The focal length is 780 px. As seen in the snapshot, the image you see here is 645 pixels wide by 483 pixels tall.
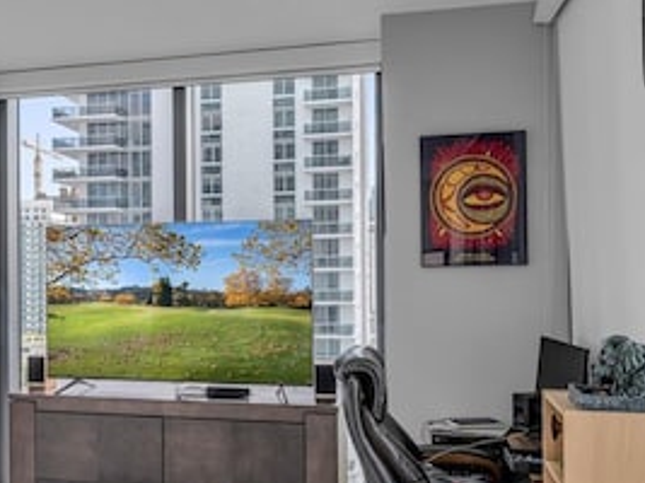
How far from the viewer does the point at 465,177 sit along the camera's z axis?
396 centimetres

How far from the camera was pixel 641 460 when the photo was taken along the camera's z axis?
7.84ft

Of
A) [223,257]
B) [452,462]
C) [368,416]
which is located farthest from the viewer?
[223,257]

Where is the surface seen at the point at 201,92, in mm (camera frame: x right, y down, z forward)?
(-724, -881, 4636)

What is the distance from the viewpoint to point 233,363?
408 centimetres

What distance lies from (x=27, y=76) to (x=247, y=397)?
2318 millimetres

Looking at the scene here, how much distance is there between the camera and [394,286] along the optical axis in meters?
3.99

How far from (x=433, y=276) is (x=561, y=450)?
147cm

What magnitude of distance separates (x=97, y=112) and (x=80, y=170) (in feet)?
1.22

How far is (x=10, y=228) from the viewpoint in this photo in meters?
4.66

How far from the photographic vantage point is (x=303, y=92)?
4541 mm

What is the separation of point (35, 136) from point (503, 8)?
2738mm

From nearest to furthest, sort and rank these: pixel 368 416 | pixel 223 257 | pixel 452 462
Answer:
pixel 368 416 → pixel 452 462 → pixel 223 257

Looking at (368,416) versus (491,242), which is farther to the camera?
(491,242)

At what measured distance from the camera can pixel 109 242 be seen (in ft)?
13.6

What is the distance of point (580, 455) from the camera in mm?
2391

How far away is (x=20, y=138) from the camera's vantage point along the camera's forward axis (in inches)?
185

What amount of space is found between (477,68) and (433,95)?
0.22 meters

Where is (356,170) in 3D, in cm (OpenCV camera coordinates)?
(16, -39, 453)

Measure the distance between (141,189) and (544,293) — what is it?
89.7 inches

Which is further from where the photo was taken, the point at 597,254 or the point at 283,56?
the point at 283,56

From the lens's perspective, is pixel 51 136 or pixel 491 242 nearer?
pixel 491 242

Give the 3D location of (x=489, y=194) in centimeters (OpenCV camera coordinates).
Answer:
(74, -22, 395)
